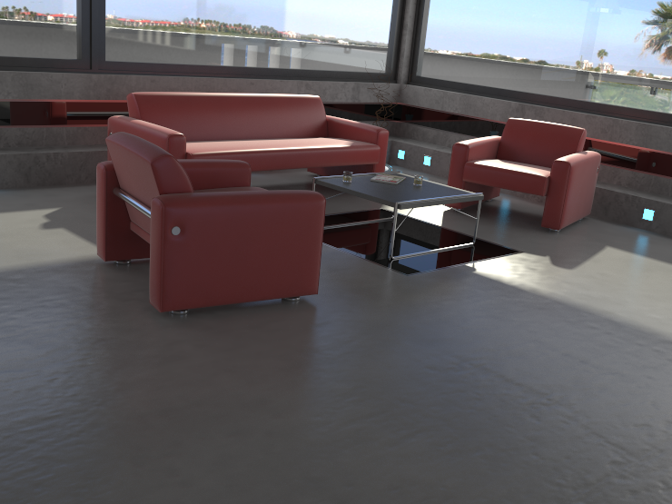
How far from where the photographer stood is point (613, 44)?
336 inches

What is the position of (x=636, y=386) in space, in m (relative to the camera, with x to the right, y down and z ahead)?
(1.55, 0.70, 4.14)

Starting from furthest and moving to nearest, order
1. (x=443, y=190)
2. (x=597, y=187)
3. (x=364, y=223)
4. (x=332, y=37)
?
(x=332, y=37) → (x=597, y=187) → (x=364, y=223) → (x=443, y=190)

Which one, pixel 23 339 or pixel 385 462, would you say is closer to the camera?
pixel 385 462

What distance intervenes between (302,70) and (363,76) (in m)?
1.01

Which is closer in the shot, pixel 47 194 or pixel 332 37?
pixel 47 194

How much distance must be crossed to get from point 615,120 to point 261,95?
3666mm

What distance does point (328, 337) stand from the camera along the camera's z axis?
4401 millimetres

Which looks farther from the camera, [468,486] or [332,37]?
[332,37]

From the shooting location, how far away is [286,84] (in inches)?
365

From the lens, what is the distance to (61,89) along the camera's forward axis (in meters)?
7.51

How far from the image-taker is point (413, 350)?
14.2 ft

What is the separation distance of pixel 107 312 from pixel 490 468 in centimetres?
233

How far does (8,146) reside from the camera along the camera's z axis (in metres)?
7.32

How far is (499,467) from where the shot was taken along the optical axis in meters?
3.22

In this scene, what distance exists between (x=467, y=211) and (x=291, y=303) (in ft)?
11.6

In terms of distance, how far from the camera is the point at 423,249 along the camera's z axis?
641 centimetres

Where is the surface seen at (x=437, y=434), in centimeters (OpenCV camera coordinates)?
(44, 79, 344)

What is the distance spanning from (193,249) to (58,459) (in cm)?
165

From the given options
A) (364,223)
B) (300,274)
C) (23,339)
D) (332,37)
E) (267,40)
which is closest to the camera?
(23,339)

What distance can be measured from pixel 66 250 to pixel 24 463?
2.78m

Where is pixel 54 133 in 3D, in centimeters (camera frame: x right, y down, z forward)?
(-262, -111, 758)

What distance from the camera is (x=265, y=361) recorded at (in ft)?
13.1
